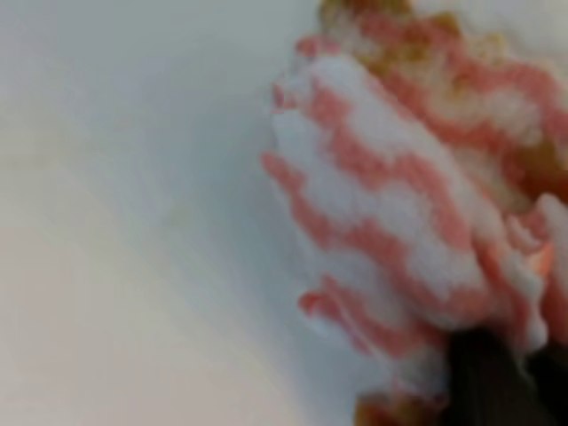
I'd like the distance from the camera to the spot at pixel 181,99. In centimetres, please. -> 12.9cm
I'd like the distance from the camera to the spot at pixel 177,132. In centimetres, please. -> 12.9cm
I'd like the distance from the camera to the spot at pixel 194,46. In centimetres, please. -> 12.9cm
Estimate depth: the spot at pixel 137,82. In centimetres, please. -> 12.8cm
Report the depth value at the spot at pixel 185,57. In centimetres, please. -> 12.9cm
